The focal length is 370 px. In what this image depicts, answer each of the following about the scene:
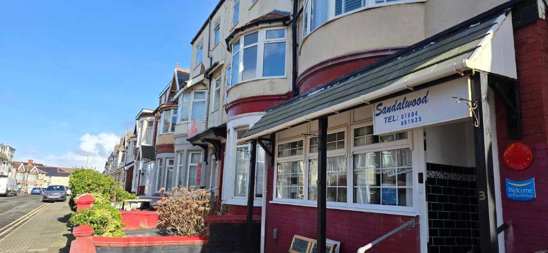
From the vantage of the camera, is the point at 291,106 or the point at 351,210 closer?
the point at 351,210

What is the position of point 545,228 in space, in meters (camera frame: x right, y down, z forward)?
(2.70, 1.02, 3.70)

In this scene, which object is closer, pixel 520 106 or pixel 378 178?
pixel 520 106

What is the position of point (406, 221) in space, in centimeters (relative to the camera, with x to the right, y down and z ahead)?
(182, 130, 511)

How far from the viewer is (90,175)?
15961 millimetres

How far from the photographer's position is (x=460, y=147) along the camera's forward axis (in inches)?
211

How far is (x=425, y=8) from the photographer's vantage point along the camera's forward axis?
6.55 m

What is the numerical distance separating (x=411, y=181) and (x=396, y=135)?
747 mm

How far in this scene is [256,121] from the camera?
11609 millimetres

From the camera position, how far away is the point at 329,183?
23.4 feet

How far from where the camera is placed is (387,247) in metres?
5.32

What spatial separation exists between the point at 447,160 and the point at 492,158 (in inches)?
73.6

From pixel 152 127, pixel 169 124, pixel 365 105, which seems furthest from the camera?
pixel 152 127

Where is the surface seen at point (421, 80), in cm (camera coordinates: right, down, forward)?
(157, -49, 397)

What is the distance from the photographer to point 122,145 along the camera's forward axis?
196ft

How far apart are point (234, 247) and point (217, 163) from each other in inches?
304

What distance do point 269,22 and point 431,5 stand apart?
6364 millimetres

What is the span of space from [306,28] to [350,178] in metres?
4.34

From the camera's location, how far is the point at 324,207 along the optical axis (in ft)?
19.3

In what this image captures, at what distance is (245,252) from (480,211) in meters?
6.24

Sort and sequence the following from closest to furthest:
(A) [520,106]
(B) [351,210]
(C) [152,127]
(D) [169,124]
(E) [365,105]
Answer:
(A) [520,106]
(E) [365,105]
(B) [351,210]
(D) [169,124]
(C) [152,127]

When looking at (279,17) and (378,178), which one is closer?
(378,178)

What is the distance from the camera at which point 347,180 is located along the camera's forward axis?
21.4 ft
